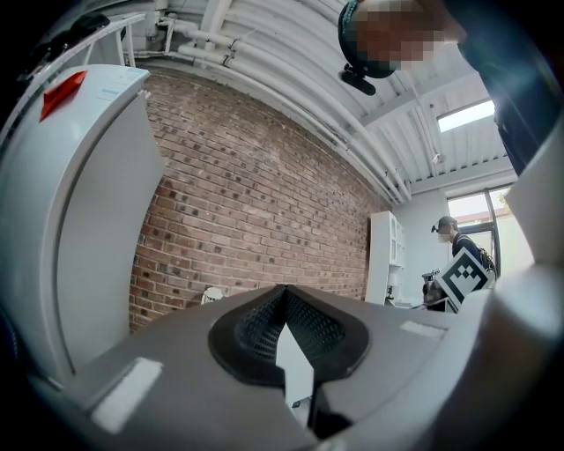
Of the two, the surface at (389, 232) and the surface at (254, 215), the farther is the surface at (389, 232).
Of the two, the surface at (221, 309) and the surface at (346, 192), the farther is the surface at (346, 192).
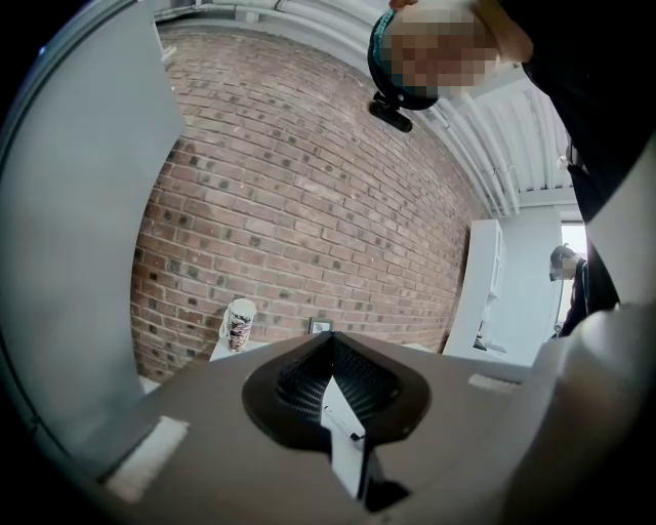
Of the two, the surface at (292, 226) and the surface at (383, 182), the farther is the surface at (383, 182).
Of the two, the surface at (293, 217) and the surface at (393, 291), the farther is the surface at (393, 291).
